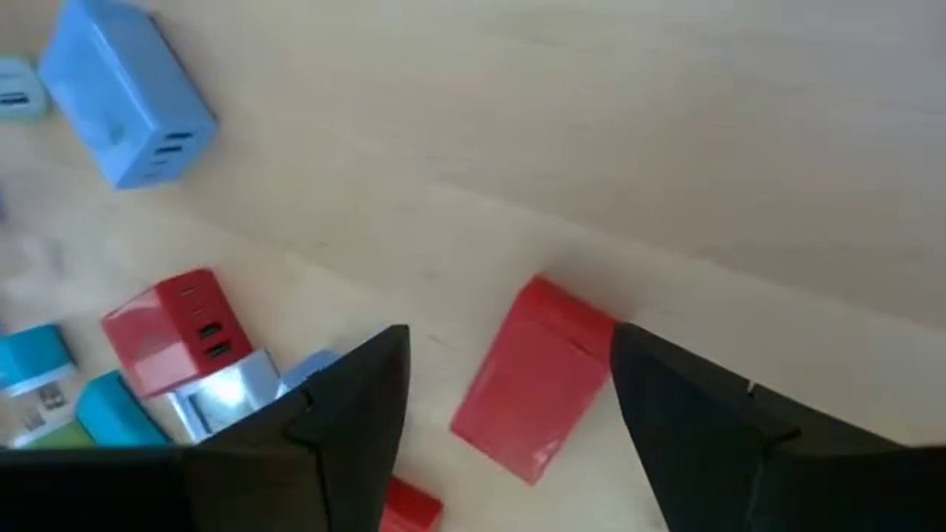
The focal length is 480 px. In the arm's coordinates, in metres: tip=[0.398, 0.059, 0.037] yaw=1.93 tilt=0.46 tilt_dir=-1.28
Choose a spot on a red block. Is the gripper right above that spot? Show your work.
Red block: pixel (534, 379)
Spot straight below the gripper: (566, 286)
Gap right in the picture ≈ -0.005 m
Gap up in the picture ≈ -0.028 m
Picture right, in the arm's axes = (cos(yaw), sin(yaw)) = (cos(1.93), sin(1.93)) = (-0.352, 0.936)
Picture up, in the arm's axes = (-sin(yaw), cos(yaw)) = (-0.936, -0.352)
Move = gap right × picture right + gap up × picture up = -0.005 × (-0.352, 0.936) + (-0.028) × (-0.936, -0.352) = (0.028, 0.005) m
New position = tip + move = (0.398, 0.059) + (0.028, 0.005) = (0.426, 0.064) m
Distance to move = √(0.028² + 0.005²) = 0.028 m
Lined up (within 0.02 m)? 0.028 ≥ 0.02, so no
